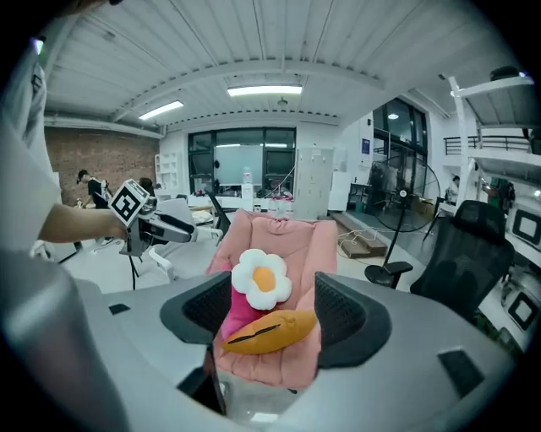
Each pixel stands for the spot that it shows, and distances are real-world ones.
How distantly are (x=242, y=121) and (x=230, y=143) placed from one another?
71.5 centimetres

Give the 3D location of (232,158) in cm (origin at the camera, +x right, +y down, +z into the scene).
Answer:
(-124.6, -166.6, 358.5)

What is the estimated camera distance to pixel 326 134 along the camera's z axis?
2.99 metres

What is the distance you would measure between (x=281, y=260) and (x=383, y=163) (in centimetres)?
441.1

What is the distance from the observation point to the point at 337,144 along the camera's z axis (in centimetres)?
302.5

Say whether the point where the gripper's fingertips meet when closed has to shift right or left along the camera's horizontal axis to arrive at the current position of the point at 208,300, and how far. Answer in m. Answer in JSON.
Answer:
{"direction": "left", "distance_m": 0.031}

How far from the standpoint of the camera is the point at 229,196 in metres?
3.79

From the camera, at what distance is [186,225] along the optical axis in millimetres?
299

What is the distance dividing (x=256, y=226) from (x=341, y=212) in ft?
10.11

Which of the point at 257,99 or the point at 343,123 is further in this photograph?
the point at 343,123

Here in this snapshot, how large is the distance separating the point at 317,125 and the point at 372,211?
276.3 cm

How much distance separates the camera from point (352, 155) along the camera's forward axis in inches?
120.47

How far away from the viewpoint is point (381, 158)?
3.20 m

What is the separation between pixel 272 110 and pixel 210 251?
354.8cm

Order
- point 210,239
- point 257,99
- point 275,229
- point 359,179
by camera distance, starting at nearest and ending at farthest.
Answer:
point 275,229, point 210,239, point 257,99, point 359,179

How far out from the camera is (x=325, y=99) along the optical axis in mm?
2053

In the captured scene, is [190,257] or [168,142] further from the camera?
[168,142]

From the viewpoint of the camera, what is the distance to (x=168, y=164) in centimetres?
310.0

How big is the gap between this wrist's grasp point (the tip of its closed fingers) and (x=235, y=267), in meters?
0.49

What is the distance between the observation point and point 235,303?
1.516ft

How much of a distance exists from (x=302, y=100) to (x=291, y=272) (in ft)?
10.84

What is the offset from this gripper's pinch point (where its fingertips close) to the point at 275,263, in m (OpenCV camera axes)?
(0.021, 0.211, 0.531)

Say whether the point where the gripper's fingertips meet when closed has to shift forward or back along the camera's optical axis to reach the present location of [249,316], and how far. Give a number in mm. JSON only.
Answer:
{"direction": "forward", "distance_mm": 355}

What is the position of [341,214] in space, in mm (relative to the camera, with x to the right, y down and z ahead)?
(1736, 41, 2998)

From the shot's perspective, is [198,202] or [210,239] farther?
[198,202]

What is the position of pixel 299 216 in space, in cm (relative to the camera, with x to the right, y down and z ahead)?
(69.4, 8.7, 330.1)

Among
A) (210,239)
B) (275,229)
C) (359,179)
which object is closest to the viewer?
(275,229)
